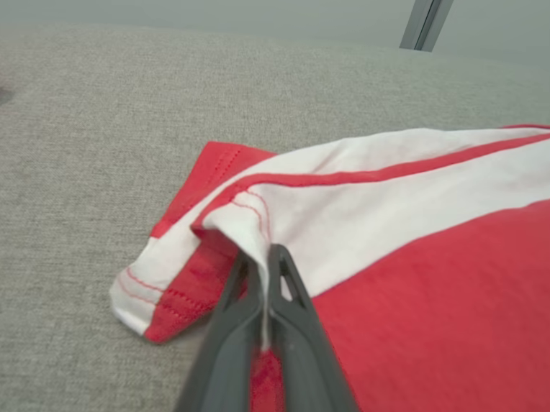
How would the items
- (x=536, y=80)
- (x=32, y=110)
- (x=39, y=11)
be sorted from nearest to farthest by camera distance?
(x=32, y=110), (x=536, y=80), (x=39, y=11)

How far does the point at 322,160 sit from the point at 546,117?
0.207m

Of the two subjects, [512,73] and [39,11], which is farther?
[39,11]

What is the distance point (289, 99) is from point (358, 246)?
129 mm

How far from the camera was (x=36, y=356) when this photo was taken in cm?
10.3

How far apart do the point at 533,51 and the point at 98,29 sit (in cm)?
71.5

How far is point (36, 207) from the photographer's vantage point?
142 mm

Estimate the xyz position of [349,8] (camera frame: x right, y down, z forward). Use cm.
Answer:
(12.1, -32.0, 58.6)

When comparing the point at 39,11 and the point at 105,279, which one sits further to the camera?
the point at 39,11

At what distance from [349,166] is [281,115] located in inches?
2.78

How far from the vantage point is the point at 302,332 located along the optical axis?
0.069 m

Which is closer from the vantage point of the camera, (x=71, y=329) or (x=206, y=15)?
(x=71, y=329)

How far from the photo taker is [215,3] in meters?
0.565

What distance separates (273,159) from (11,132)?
0.444ft

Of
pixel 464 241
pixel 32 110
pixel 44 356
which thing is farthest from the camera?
pixel 32 110

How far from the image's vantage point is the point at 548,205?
0.155 meters

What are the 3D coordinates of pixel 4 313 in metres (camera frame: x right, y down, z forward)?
(-0.089, 0.035, 0.111)

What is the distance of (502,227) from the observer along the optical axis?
14.1 cm

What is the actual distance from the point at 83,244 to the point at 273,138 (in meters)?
0.105

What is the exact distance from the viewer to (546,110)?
263 millimetres

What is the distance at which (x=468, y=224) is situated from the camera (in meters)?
0.141

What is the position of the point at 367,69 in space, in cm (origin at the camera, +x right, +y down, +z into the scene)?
(7.2, -10.6, 27.9)

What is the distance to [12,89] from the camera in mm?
205
